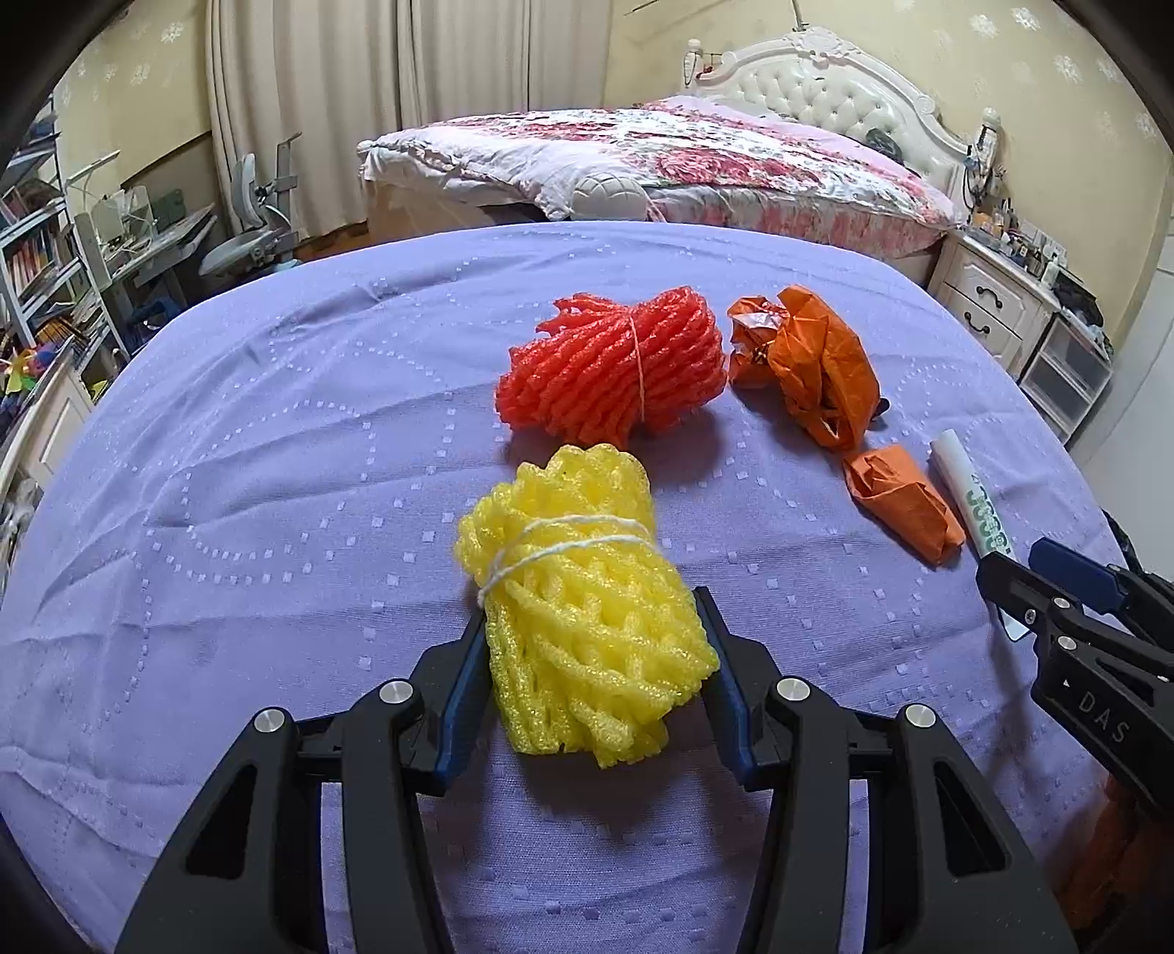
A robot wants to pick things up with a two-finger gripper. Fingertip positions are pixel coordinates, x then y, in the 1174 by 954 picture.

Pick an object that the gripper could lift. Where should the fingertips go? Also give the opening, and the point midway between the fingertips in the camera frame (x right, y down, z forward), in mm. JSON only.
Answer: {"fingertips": [[530, 327], [743, 386]], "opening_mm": 90, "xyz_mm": [15, -54, 168]}

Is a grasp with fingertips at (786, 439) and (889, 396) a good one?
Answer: Yes

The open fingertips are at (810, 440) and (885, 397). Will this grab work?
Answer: Yes

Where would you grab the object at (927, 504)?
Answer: [[792, 441], [883, 392]]

